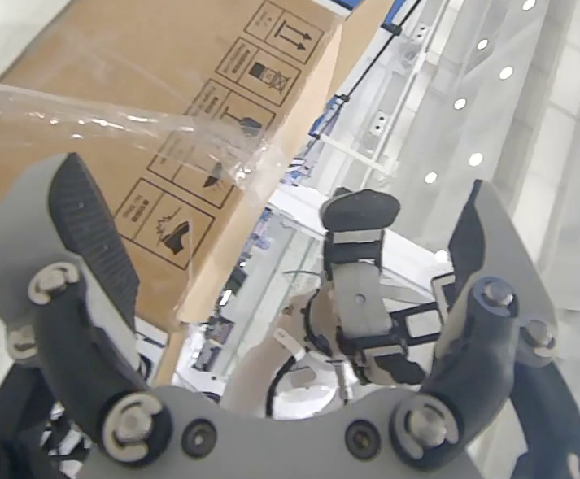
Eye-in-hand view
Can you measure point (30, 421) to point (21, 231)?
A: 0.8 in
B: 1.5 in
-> B
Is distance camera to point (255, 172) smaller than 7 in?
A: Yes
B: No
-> B
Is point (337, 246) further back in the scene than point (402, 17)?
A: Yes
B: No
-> B
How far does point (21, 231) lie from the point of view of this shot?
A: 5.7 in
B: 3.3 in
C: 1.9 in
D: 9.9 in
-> B
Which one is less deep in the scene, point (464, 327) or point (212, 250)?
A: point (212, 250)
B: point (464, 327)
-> B
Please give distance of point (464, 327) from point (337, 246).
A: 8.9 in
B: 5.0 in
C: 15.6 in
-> A
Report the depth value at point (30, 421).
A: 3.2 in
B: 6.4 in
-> A
